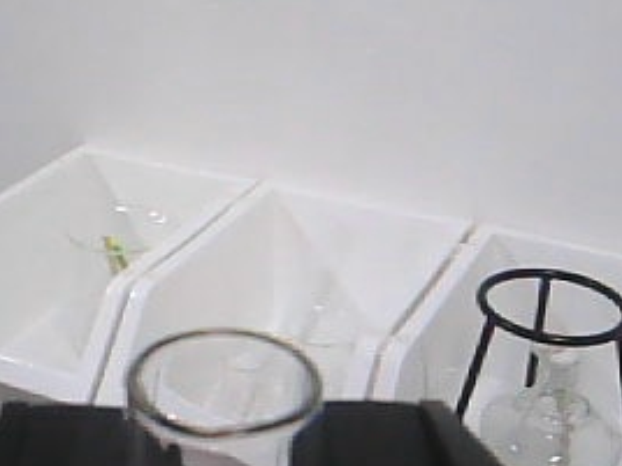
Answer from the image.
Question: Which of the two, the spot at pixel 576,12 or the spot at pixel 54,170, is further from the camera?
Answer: spot at pixel 54,170

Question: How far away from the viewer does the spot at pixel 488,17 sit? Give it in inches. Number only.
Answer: 28.3

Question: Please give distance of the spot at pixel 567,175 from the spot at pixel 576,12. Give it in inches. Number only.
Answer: 4.1

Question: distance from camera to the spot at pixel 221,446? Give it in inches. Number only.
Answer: 4.0

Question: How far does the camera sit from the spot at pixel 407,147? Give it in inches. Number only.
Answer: 30.5

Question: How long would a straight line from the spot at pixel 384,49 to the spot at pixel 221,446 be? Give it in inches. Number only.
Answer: 26.4

